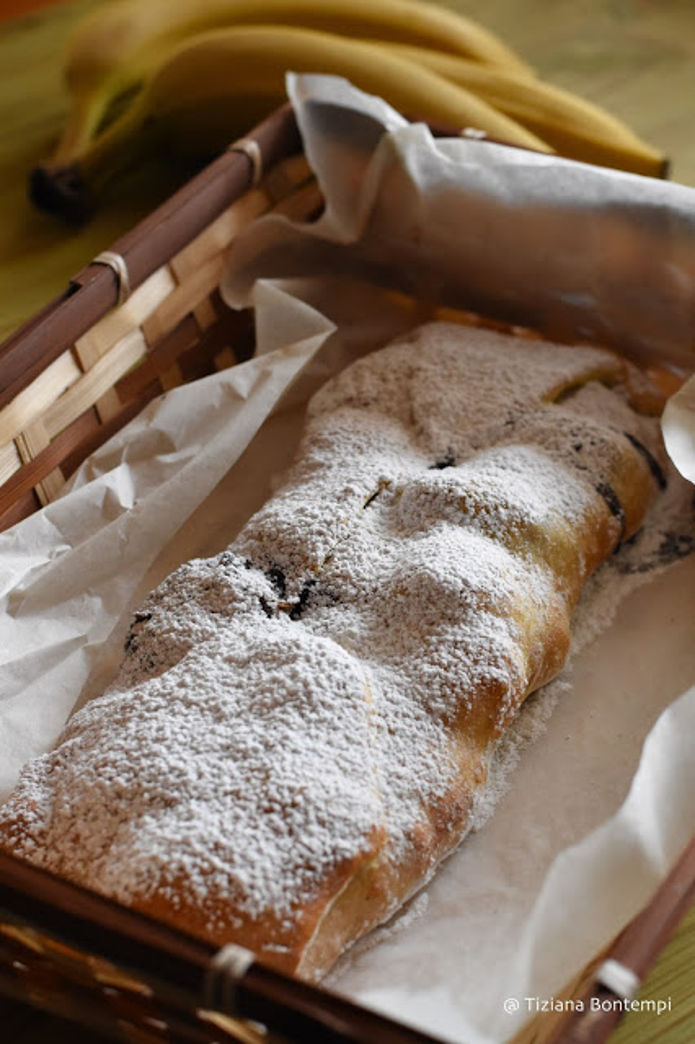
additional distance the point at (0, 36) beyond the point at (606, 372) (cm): 23.0
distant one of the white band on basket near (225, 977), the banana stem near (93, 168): banana stem
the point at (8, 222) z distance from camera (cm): 66.5
